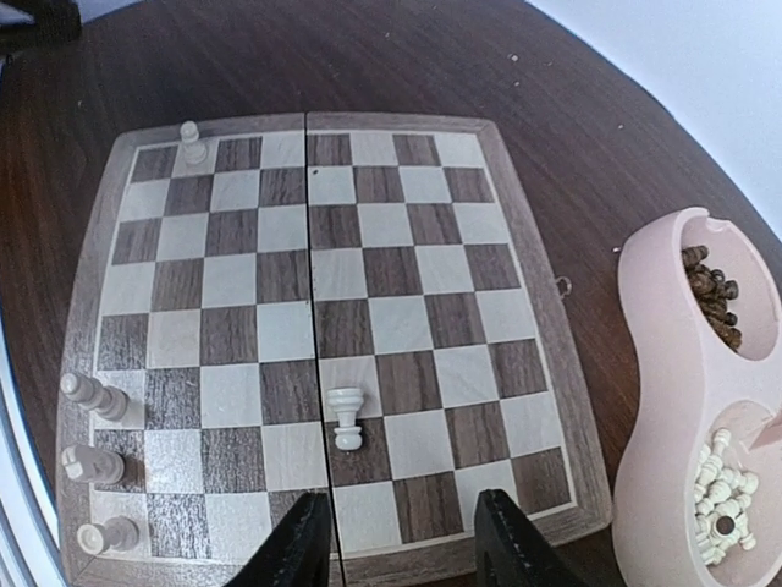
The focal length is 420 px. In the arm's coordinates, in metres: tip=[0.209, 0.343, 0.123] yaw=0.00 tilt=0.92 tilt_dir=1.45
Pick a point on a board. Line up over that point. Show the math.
Board: at (362, 251)
Where the gripper would land: (373, 505)
Error right in the picture ~ -0.008 m
Error up in the picture ~ 0.131 m
Picture right, in the arm's axes = (cos(yaw), sin(yaw)) = (cos(0.00), sin(0.00)) = (1.000, 0.000)
Picture up, in the arm's axes = (-sin(yaw), cos(yaw)) = (0.000, 1.000)
Move = error right * picture right + error up * picture up = -0.008 * (1.000, 0.000) + 0.131 * (0.000, 1.000) = (-0.008, 0.131) m
Goal = tip + move = (0.209, 0.343) + (-0.008, 0.131) = (0.201, 0.474) m
Distance to move = sqrt((-0.008)**2 + 0.131**2) = 0.131 m
Lined up before the move (within 0.02 m)? 0.131 >= 0.02, so no
